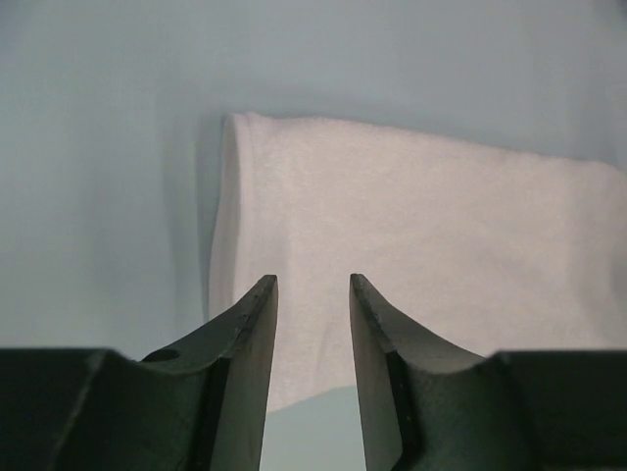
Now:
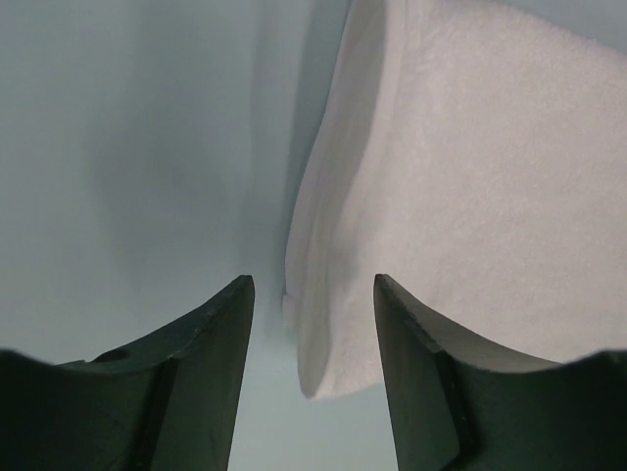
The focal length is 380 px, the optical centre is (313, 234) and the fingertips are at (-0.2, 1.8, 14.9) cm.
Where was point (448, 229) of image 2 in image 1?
[326, 267]
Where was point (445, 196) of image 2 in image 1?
[316, 244]
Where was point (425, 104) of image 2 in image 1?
[278, 186]
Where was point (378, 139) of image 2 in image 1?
[246, 214]
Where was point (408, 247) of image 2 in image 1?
[298, 286]
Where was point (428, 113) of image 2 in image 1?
[283, 191]
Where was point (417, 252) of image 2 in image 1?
[307, 289]
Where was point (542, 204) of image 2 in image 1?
[394, 237]
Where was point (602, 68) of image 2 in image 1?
[399, 141]
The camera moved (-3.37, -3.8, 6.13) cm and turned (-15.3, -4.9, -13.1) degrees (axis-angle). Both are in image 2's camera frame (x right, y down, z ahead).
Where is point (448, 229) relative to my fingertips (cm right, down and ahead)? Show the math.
Match in image 1: (326, 267)
Lens distortion: small
Without the rotation = (326, 267) rotated by (15.3, 4.9, 13.1) degrees = (363, 171)
Parallax in x = 363 - 448 = -85 px
Pixels from centre = 363 - 313 = 50 px
Depth = (focal length * move right - pixels from centre * move ahead) / parallax = (380 * (-3.37) - 50 * 6.13) / (-85) = (-1280.6 - 306.5) / (-85) = -1587.1 / (-85) = 18.7 cm
Right of the camera = (x - centre x) * depth / focal length = (448 - 313) * 18.7 / 380 = 6.6 cm
Down from the camera = (y - centre y) * depth / focal length = (229 - 234) * 18.7 / 380 = -0.2 cm
Offset = (right, down, depth) - fingertips = (6.6, -0.2, 18.7) - (-0.2, 1.8, 14.9) = (6.8, -2.0, 3.8) cm
Between the fingers? no
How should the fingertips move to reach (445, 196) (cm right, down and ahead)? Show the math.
Match in image 1: (316, 244)
Lens distortion: small
Without the rotation = (316, 244) rotated by (15.3, 4.9, 13.1) degrees = (359, 146)
Parallax in x = 359 - 445 = -86 px
Pixels from centre = 359 - 313 = 46 px
Depth = (focal length * move right - pixels from centre * move ahead) / parallax = (380 * (-3.37) - 46 * 6.13) / (-86) = (-1280.6 - 281.98) / (-86) = -1562.58 / (-86) = 18.2 cm
Right of the camera = (x - centre x) * depth / focal length = (445 - 313) * 18.2 / 380 = 6.3 cm
Down from the camera = (y - centre y) * depth / focal length = (196 - 234) * 18.2 / 380 = -1.8 cm
Offset = (right, down, depth) - fingertips = (6.3, -1.8, 18.2) - (-0.2, 1.8, 14.9) = (6.5, -3.6, 3.3) cm
Between the fingers? no
